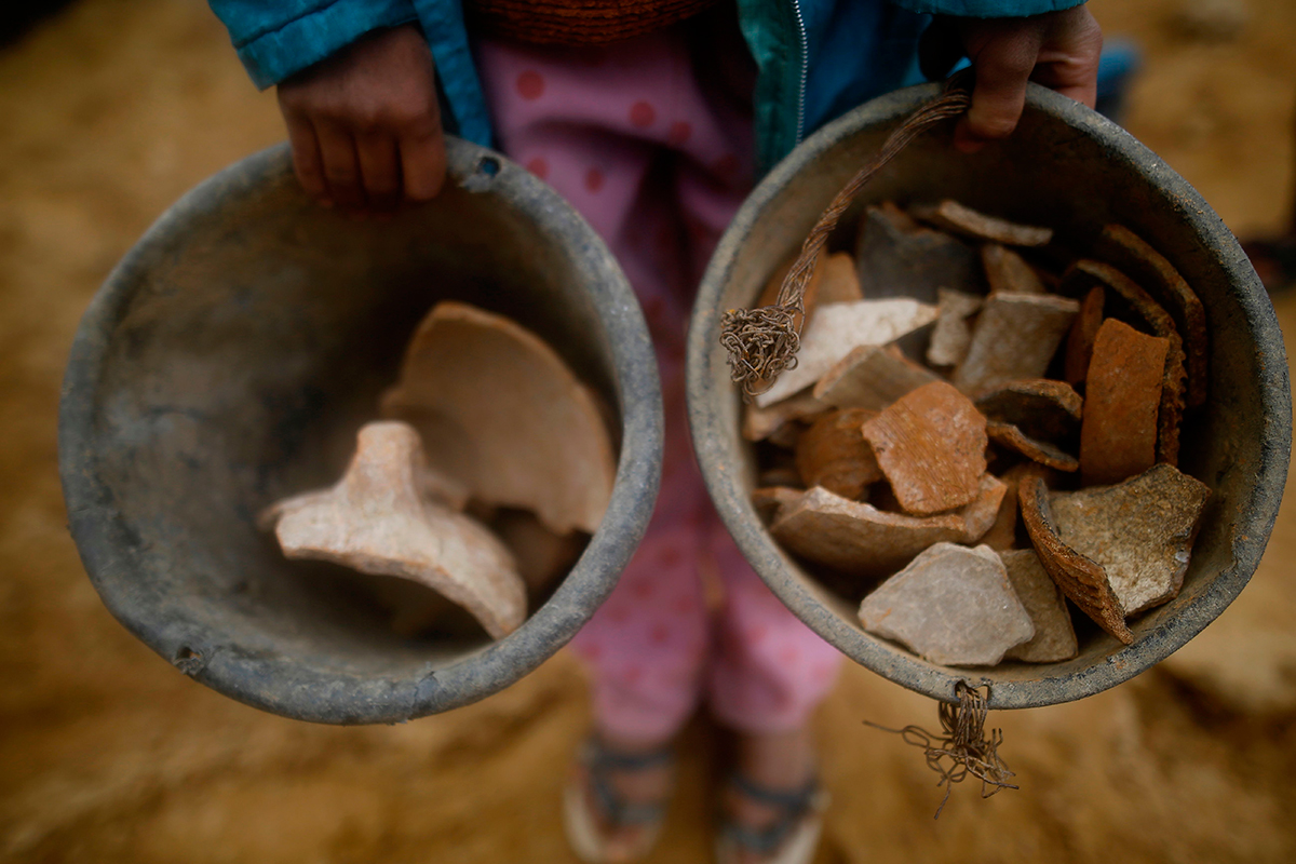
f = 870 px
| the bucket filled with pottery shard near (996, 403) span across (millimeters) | 289 |
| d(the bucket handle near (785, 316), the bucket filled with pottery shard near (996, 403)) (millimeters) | 120 |
